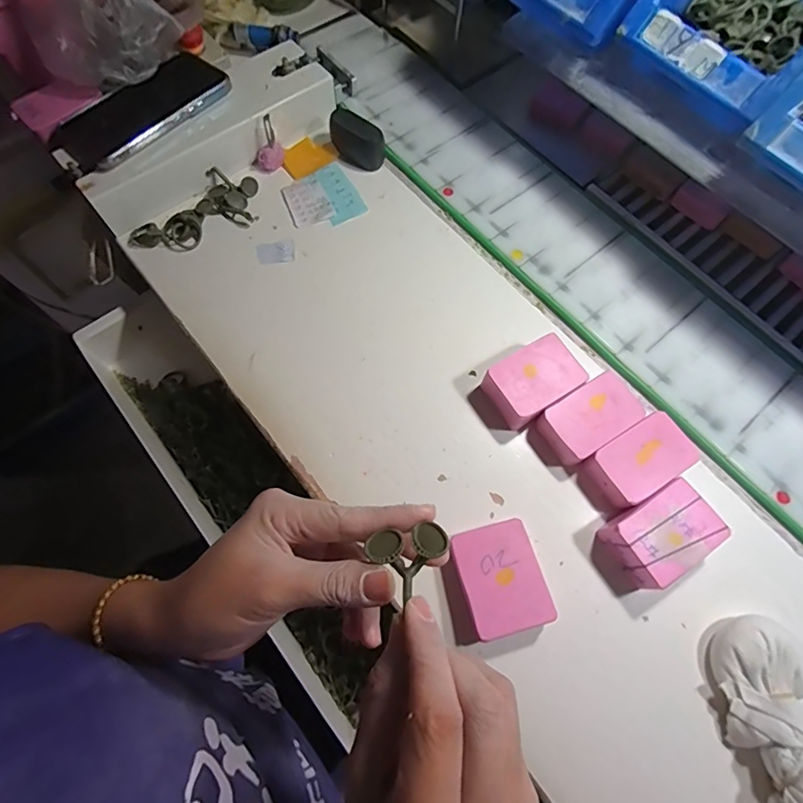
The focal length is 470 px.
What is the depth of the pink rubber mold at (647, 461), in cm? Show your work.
Opposite edges: (600, 492), (683, 432)
Real size ≈ 7.8 cm
Size in pixels = √((683 − 600)² + (492 − 432)²) = 102 px
Distance = focal length × real size ÷ size in pixels = 470 × 7.8 ÷ 102 = 35.9 cm
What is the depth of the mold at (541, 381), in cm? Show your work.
Opposite edges: (494, 405), (569, 350)
Real size ≈ 7.5 cm
Size in pixels = √((569 − 494)² + (405 − 350)²) = 93 px
Distance = focal length × real size ÷ size in pixels = 470 × 7.5 ÷ 93 = 37.9 cm
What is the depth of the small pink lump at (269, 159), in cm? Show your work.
Opposite edges: (269, 144), (269, 173)
Real size ≈ 2.9 cm
Size in pixels = 173 − 144 = 29 px
Distance = focal length × real size ÷ size in pixels = 470 × 2.9 ÷ 29 = 47.0 cm
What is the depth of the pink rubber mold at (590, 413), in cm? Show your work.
Opposite edges: (549, 446), (631, 389)
Real size ≈ 7.9 cm
Size in pixels = √((631 − 549)² + (446 − 389)²) = 100 px
Distance = focal length × real size ÷ size in pixels = 470 × 7.9 ÷ 100 = 37.1 cm
